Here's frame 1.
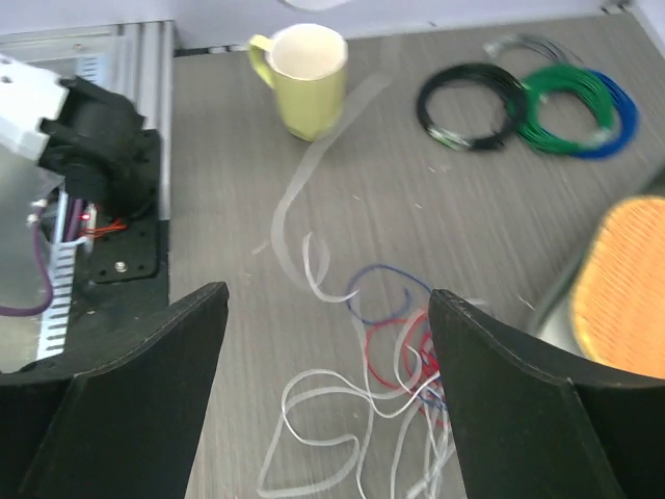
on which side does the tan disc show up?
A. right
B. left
A
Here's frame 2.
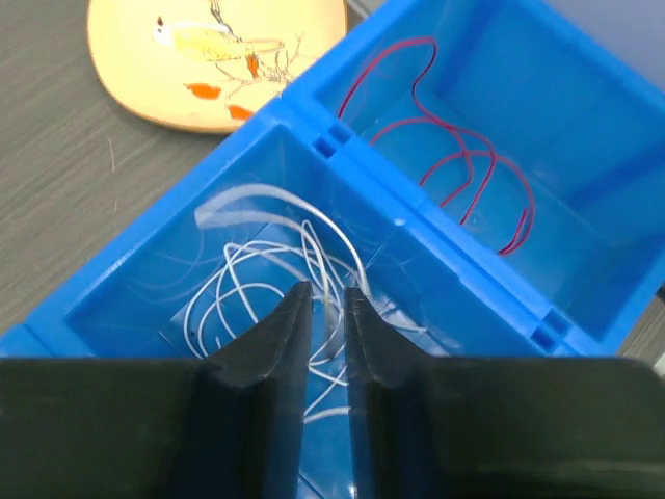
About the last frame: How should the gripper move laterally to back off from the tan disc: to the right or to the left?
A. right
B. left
A
